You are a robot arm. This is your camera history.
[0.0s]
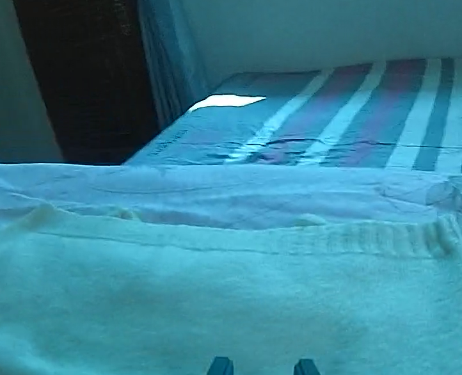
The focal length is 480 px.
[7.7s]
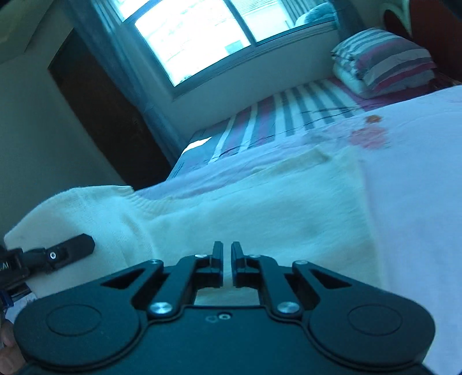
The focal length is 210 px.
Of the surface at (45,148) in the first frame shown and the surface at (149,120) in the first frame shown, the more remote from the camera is the surface at (45,148) in the first frame shown.
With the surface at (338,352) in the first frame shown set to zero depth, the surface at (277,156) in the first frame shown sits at 93 cm.
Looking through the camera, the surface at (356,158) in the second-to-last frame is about 104 cm away.
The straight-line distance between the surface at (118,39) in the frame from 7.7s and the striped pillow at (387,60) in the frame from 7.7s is 202 cm.
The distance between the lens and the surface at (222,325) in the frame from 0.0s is 23 cm.
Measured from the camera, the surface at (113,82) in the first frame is 228 cm away.
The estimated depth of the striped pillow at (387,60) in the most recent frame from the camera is 67 cm.
